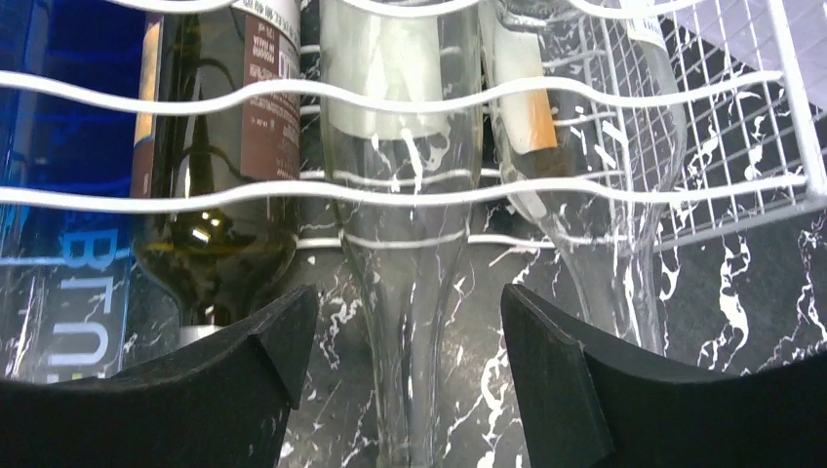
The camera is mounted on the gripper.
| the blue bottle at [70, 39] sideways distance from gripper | left 5.9 inches |
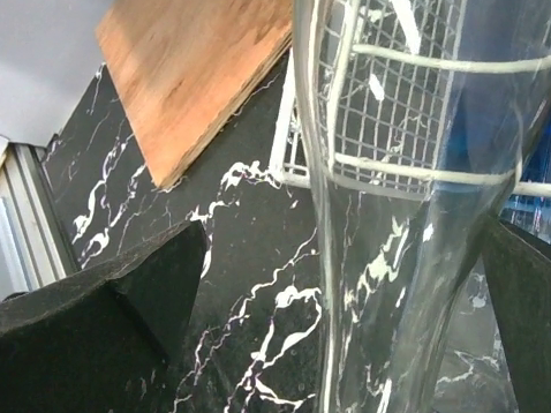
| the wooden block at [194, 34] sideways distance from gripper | left 5.0 inches |
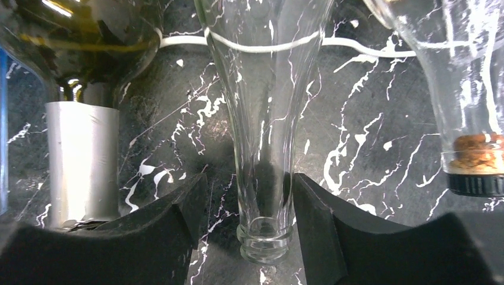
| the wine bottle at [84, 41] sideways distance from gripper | left 2.7 inches |
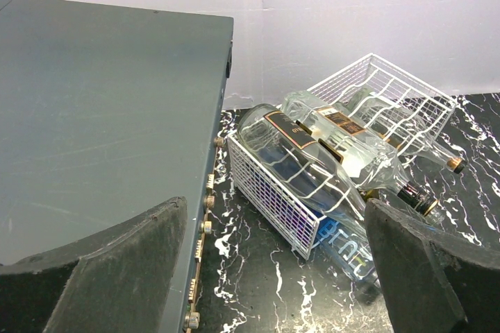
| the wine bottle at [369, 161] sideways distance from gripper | right 5.3 inches |
